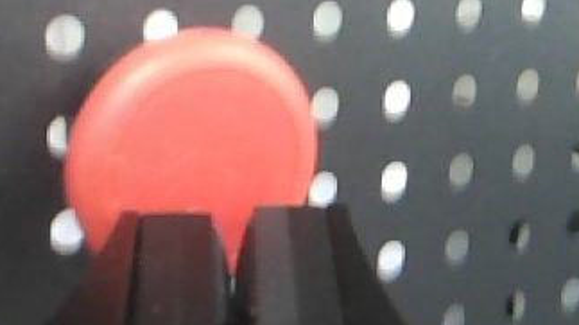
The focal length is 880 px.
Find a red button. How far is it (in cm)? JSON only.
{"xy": [192, 122], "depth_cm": 13.8}
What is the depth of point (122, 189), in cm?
13.5
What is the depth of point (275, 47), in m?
0.170
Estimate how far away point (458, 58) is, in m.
0.185
